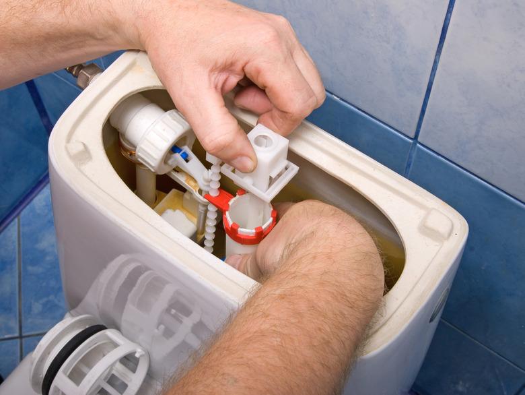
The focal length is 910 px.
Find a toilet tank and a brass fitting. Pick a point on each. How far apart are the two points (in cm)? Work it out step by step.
Toilet tank: at (204, 274), depth ≈ 65.6 cm
Brass fitting: at (84, 73), depth ≈ 78.3 cm
Gap across the image ≈ 19.5 cm
Depth gap = 78.3 - 65.6 = 12.7 cm
Straight-line distance = sqrt(gap across the image^2 + depth gap^2) = sqrt(19.5^2 + 12.7^2) = 23.3 cm
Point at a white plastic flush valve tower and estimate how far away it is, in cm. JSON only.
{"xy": [254, 193], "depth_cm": 69.8}
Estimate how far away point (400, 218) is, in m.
0.694
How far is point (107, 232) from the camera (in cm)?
68.9
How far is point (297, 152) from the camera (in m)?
0.722
